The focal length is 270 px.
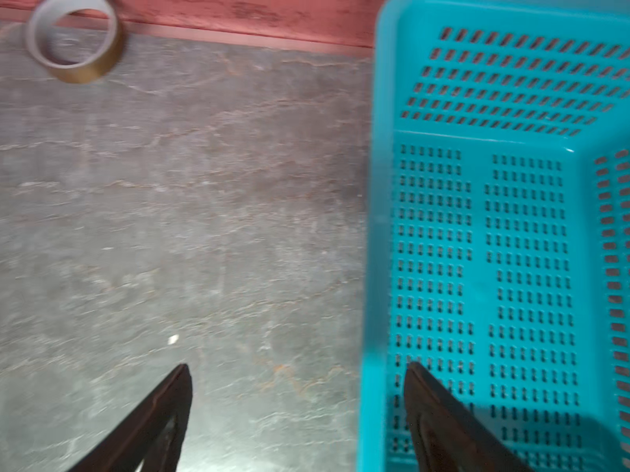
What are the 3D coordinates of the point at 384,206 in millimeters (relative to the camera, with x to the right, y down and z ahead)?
(37, -15, 147)

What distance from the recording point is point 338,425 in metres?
0.227

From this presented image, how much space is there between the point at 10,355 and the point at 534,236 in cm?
47.4

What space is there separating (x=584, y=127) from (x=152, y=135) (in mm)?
404

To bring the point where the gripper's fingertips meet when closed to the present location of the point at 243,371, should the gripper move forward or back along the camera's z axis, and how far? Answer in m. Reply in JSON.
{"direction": "forward", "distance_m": 0.130}

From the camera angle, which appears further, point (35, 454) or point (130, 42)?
point (130, 42)

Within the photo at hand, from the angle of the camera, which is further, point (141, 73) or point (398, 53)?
point (141, 73)

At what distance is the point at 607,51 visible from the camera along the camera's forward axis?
0.202 meters

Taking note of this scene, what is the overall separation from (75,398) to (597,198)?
0.487m

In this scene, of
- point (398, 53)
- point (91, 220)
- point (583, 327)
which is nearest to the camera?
point (398, 53)

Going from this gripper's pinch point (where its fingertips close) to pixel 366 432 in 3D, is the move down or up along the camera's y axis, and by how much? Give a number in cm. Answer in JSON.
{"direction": "down", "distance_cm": 3.9}

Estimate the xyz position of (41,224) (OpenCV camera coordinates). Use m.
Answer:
(-0.252, -0.010, 0.223)

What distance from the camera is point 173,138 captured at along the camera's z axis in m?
0.248

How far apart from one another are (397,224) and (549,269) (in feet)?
0.472

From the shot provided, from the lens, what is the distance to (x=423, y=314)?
0.244 m

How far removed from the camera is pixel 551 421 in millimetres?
243

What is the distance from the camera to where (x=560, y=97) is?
233mm

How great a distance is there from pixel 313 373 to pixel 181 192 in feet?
0.637

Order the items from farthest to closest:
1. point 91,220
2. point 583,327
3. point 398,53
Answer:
point 583,327, point 91,220, point 398,53

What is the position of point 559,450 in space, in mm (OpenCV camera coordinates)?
(200, 166, 241)

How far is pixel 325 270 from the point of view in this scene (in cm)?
24.5

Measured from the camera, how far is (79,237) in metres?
0.225

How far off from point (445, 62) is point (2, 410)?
0.438m

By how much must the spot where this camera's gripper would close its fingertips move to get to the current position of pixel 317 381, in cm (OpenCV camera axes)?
(0.9, 6.8, 13.5)

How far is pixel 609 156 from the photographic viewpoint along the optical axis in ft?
0.852

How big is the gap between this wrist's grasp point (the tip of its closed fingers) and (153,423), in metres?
0.043

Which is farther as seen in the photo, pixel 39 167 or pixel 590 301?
pixel 590 301
